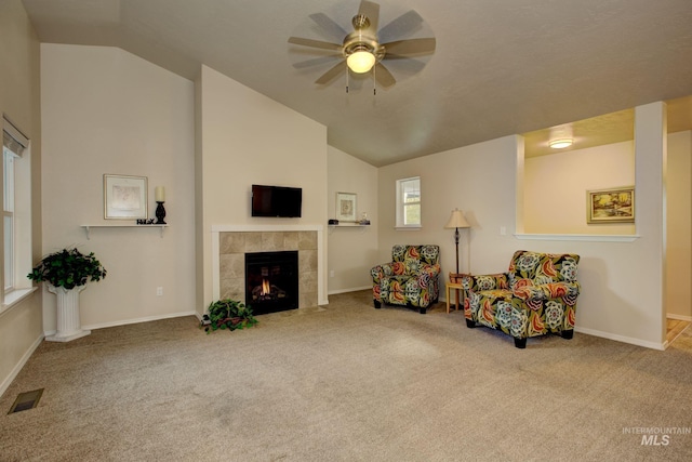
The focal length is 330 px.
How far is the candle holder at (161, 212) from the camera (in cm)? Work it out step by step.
Edges: (160, 200), (160, 224)
True span: about 31.8 cm
Span in pixels = 224 - 200 = 24 px
Distance = focal length * true span / span in pixels = 330 * 31.8 / 24 = 437.2 cm
